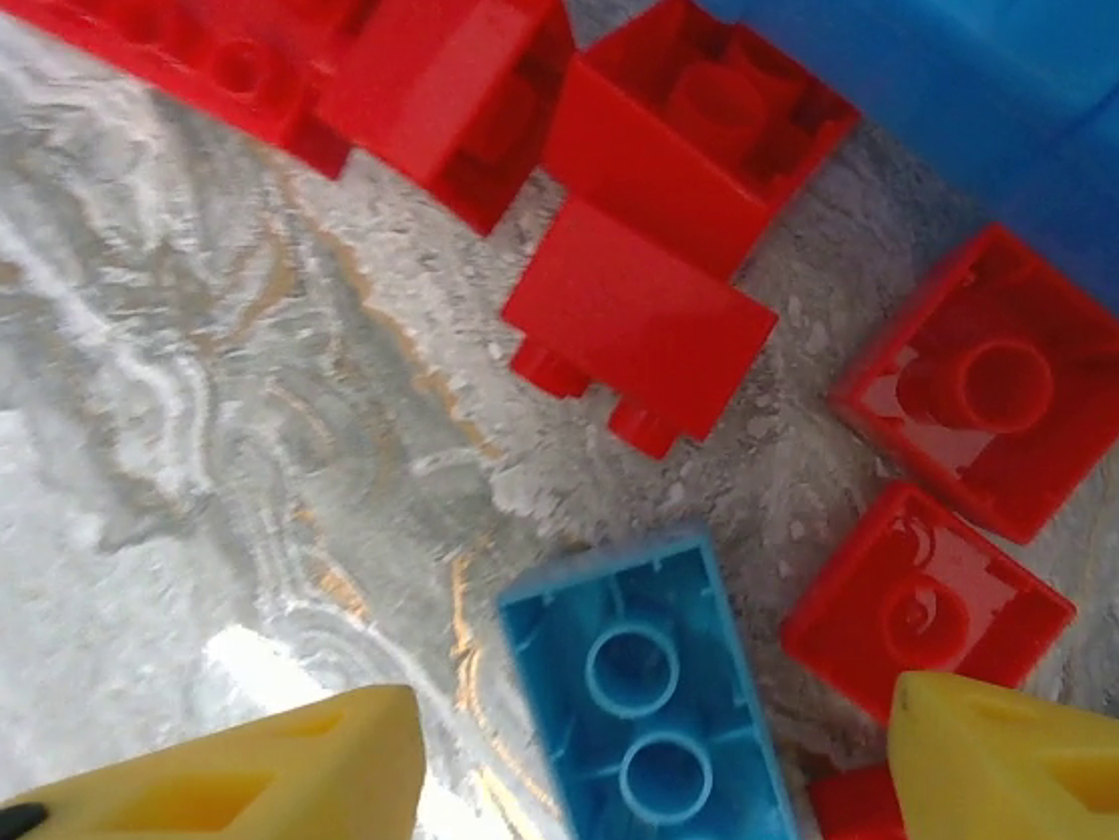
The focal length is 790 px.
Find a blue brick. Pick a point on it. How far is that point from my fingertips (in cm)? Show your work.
Where the fingertips would meet: at (655, 713), depth ≈ 9.3 cm
Blue brick: at (618, 635), depth ≈ 11.7 cm
Forward = object depth - fingertip depth = 11.7 - 9.3 = 2.4 cm
Right of the fingertips ≈ -0.5 cm
Down from the fingertips ≈ -0.3 cm
Straight-line distance = √(forward² + right² + down²) = √(2.4² + (-0.5)² + (-0.3)²) = 2.5 cm
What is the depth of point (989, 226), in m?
0.107
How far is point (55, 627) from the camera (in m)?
0.138
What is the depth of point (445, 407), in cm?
13.4
